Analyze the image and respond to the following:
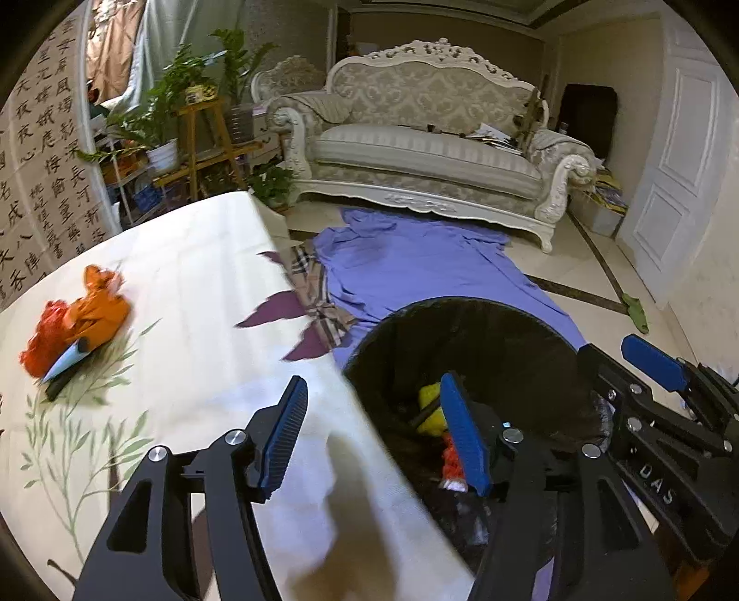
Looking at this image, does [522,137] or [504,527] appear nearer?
[504,527]

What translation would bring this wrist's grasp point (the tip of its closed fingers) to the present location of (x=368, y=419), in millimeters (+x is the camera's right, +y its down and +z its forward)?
(-2, 20, 6)

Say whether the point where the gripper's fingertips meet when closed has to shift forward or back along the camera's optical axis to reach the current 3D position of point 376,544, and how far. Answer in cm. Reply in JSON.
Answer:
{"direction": "back", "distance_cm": 3.9}

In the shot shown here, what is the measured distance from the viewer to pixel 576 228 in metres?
1.796

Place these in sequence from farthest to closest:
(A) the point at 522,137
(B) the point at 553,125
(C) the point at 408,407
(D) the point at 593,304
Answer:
(B) the point at 553,125
(A) the point at 522,137
(D) the point at 593,304
(C) the point at 408,407

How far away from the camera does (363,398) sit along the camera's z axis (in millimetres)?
251

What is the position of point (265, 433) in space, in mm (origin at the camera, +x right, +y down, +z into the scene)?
(-33, 38, 77)

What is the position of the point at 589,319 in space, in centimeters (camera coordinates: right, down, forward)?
(103.9, 4.4, 107.4)

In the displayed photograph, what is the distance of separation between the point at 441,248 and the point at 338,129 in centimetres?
87.8

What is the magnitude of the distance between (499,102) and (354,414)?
84.51 inches

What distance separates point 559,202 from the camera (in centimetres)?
122.4

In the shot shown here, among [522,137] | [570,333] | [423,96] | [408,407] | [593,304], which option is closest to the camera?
[408,407]

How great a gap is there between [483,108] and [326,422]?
82.96 inches

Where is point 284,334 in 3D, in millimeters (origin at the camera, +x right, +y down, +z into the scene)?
(-54, 15, 168)

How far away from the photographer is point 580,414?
228 mm

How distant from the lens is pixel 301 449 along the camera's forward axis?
121mm

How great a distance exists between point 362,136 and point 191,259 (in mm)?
1388

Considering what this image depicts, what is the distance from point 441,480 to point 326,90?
245.9cm

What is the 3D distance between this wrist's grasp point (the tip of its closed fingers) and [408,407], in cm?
23.9

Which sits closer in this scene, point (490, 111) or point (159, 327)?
point (159, 327)

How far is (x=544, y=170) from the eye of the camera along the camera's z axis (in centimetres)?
118.6

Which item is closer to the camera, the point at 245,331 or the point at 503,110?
the point at 245,331

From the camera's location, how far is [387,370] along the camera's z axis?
29.8cm

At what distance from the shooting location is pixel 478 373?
13.57 inches

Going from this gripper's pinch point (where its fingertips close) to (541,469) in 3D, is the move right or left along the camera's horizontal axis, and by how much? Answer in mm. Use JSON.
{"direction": "right", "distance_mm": 45}

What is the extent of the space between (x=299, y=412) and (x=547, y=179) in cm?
163.7

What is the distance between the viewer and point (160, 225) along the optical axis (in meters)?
0.272
